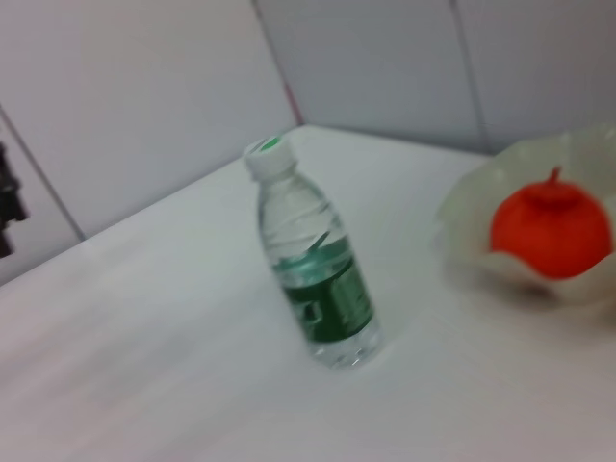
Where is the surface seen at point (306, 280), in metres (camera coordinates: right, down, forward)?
(-0.006, 0.033, 0.396)

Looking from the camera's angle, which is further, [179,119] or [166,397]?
[179,119]

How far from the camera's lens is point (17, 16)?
0.750 meters

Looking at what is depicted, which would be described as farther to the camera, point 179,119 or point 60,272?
point 179,119

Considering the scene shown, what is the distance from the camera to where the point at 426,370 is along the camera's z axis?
1.339 ft

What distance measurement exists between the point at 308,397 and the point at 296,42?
60.9cm

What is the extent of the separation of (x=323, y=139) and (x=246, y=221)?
236 millimetres

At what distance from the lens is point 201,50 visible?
0.881 m

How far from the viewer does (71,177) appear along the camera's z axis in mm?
838

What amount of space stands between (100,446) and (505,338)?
31.7 cm

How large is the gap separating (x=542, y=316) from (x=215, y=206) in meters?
0.503

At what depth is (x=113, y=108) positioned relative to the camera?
33.08 inches

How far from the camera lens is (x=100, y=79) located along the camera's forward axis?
82.1cm

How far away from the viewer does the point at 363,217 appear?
0.634 metres

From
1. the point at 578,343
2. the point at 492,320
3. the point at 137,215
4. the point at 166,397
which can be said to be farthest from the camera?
the point at 137,215

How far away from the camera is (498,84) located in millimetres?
619

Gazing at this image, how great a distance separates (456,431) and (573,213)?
6.87 inches

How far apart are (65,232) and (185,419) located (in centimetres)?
50.4

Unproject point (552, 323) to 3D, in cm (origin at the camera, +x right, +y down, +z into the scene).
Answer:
(16.4, 6.3, 40.5)

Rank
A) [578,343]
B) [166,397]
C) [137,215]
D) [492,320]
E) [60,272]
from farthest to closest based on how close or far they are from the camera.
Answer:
1. [137,215]
2. [60,272]
3. [166,397]
4. [492,320]
5. [578,343]

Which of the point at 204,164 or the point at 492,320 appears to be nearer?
the point at 492,320

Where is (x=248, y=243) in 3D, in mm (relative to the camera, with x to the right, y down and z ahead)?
(-76, 13, 673)

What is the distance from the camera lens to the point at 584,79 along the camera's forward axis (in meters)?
0.535
